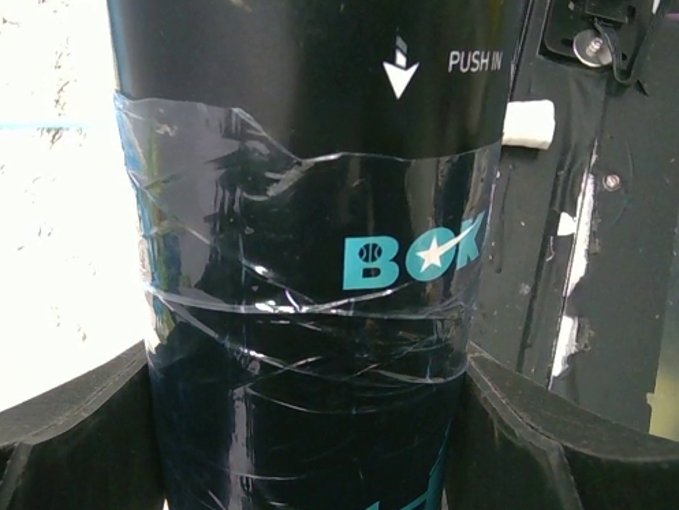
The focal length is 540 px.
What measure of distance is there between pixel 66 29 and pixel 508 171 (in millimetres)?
323

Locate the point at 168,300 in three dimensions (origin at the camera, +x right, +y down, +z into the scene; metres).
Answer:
(-0.027, 0.007, 0.083)

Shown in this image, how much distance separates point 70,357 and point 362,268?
0.987 feet

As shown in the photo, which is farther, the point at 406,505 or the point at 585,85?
the point at 585,85

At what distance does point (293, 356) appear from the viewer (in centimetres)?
7.8

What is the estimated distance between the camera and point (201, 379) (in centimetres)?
8.5

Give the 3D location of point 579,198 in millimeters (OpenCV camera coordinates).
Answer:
(158, -37, 354)

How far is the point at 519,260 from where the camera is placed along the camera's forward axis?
0.344 meters

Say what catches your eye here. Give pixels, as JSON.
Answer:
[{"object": "dark clear tube", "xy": [301, 275]}]

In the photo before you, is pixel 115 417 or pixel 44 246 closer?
pixel 115 417

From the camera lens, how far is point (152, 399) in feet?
0.347

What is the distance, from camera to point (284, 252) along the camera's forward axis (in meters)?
0.071

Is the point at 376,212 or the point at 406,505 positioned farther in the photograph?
the point at 406,505

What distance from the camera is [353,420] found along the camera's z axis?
8.4cm

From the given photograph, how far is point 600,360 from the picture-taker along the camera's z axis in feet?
1.072

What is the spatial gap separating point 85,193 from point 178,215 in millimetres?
306

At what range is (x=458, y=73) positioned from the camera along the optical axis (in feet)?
0.222
